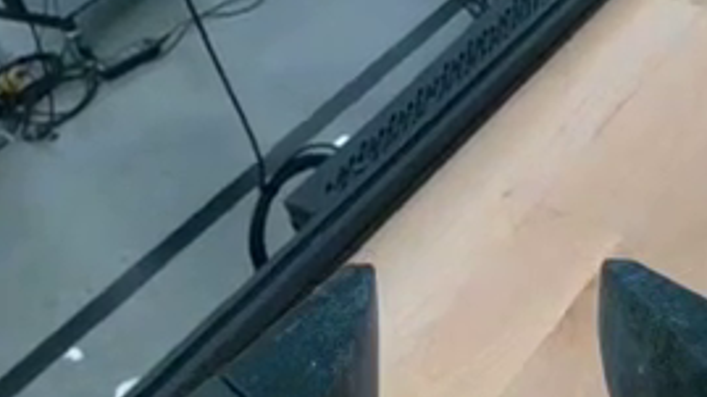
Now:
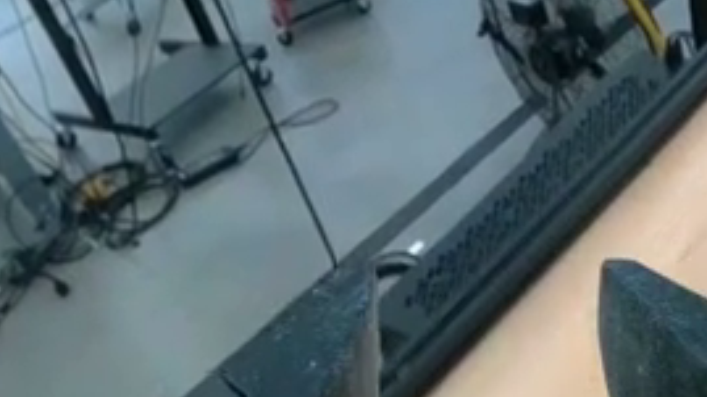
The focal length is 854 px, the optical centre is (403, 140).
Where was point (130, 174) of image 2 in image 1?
[46, 66]
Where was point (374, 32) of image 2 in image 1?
out of view
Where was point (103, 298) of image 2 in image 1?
[21, 192]
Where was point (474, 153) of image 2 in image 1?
[401, 48]
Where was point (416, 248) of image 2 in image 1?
[341, 141]
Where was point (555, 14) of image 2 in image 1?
out of view
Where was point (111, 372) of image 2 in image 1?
[31, 265]
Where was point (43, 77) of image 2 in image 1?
out of view
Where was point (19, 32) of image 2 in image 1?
out of view
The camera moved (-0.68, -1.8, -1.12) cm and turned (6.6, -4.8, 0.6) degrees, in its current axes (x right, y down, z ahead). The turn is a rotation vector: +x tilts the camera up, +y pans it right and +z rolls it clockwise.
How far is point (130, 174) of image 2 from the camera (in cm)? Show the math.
Match in image 1: (46, 66)
Lens distortion: small
Corrected for the turn = (46, 66) rotated by (-6.6, 4.8, -0.6) degrees = (128, 169)
Shift in y = 169 - 174 = -5 px, too small to triangulate
Estimated depth ≈ 271.1 cm
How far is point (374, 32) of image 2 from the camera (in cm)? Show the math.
Match in image 1: out of view, so can't triangulate
Estimated depth ≈ 319.0 cm
